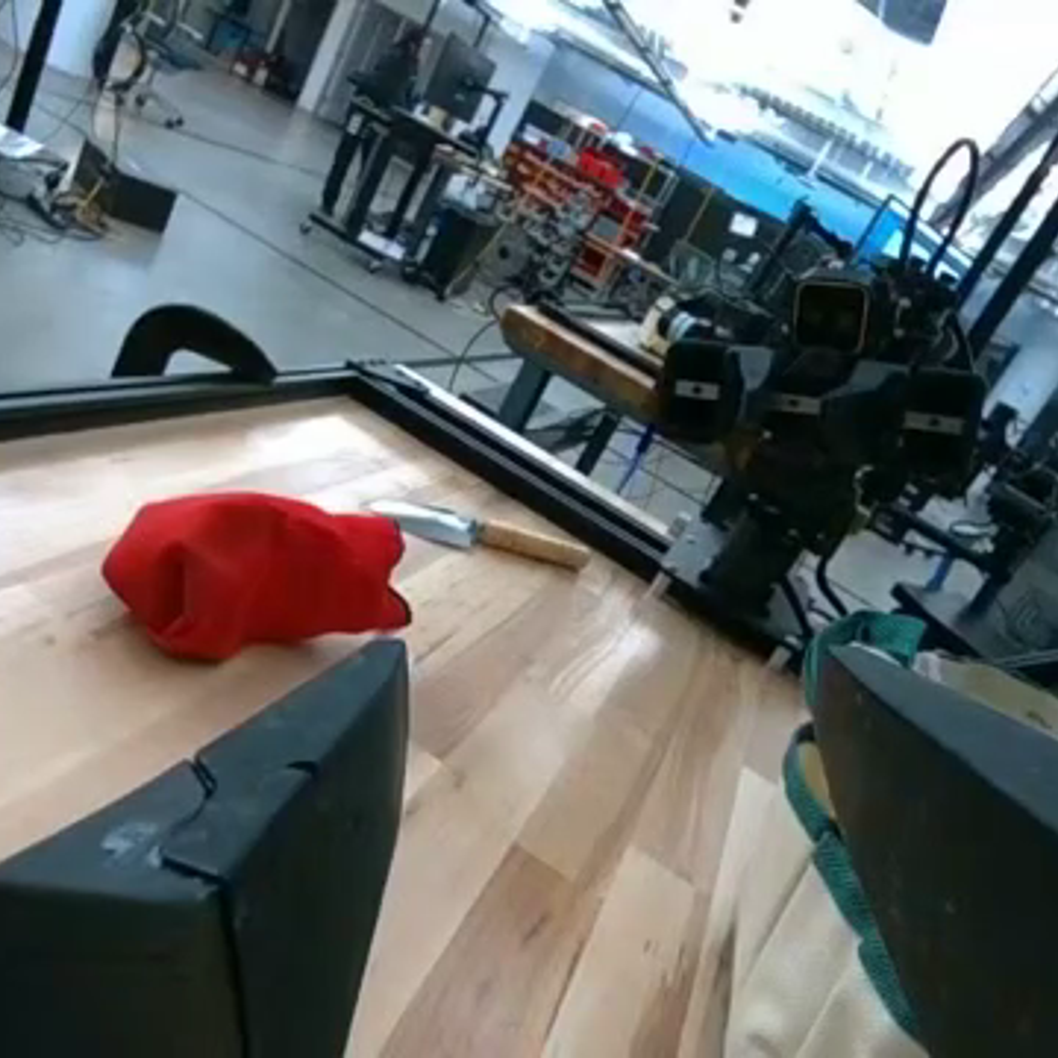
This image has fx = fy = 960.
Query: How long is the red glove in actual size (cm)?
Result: 12.2
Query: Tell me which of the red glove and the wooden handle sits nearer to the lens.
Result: red glove
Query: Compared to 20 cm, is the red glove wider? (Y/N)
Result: N
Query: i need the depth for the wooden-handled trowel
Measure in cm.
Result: 61.6
